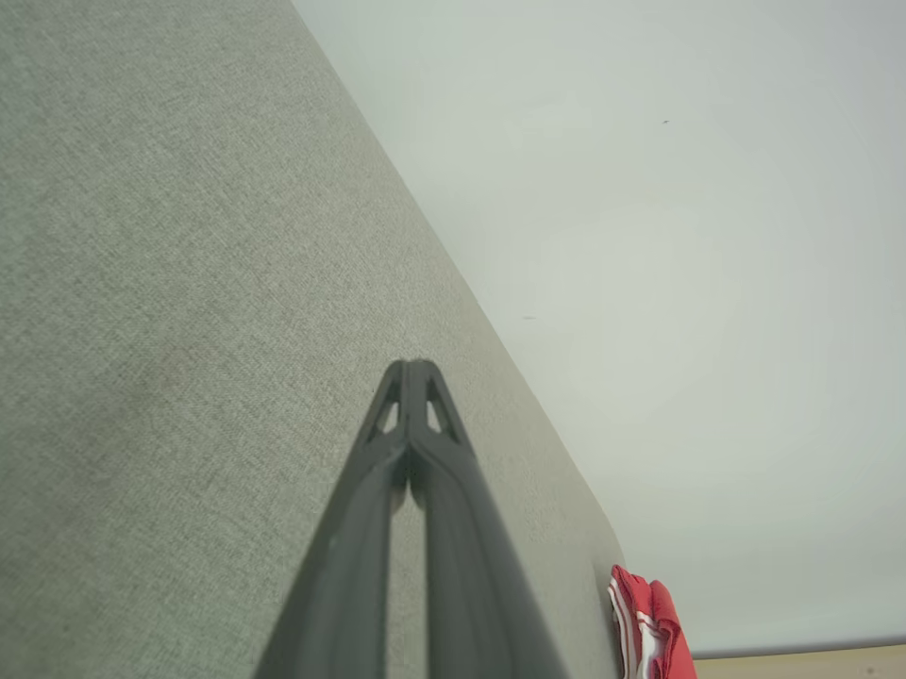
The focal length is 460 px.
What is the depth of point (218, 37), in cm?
21.9
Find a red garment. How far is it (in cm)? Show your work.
Position in the image: (657, 658)
Endpoints: (619, 628), (678, 618)
Apparent size = √((678 − 619)² + (628 − 618)²) = 60 px
Actual size ≈ 6.1 cm
Distance = focal length × actual size / apparent size = 460 × 6.1 / 60 = 46.8 cm
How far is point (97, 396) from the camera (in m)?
0.13
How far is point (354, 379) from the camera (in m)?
0.22
